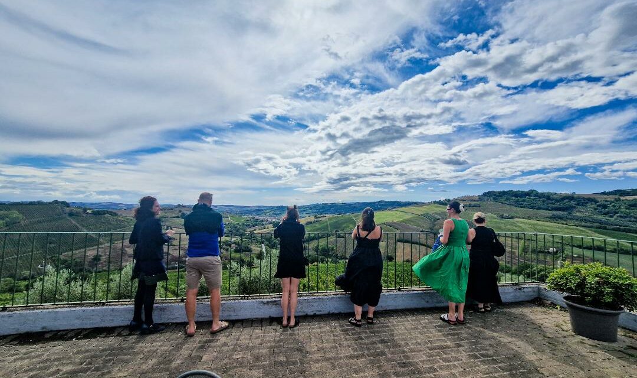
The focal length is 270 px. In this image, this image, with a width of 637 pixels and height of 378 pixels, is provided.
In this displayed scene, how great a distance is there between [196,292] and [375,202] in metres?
77.8

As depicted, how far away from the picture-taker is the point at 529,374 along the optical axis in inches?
126

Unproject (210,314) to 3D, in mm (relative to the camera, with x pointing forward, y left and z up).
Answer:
(4594, 1839, -2129)

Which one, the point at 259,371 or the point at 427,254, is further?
the point at 427,254

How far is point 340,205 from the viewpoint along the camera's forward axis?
253ft

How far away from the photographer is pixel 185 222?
4145mm

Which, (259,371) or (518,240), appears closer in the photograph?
(259,371)

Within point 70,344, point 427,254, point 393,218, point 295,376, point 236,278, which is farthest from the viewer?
point 393,218

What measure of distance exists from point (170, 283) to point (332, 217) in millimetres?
49557

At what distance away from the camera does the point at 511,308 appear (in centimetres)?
543

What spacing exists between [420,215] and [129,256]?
50.6 metres

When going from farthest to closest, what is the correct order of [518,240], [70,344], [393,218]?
[393,218], [518,240], [70,344]

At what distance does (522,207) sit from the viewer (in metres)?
49.4

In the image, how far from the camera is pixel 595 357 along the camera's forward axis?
11.8 feet

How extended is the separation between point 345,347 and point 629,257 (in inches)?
234

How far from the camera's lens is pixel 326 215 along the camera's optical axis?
196 feet

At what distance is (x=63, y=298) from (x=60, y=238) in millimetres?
2985

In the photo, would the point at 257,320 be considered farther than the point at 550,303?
No

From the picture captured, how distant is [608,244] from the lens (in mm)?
5195

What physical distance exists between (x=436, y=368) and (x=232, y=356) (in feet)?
8.42

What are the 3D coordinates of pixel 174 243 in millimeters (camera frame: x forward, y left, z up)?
(4812, 2567, -961)

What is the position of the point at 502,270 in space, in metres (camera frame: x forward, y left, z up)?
(6.60, -4.50, -1.99)

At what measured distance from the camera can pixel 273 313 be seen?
4.78 m
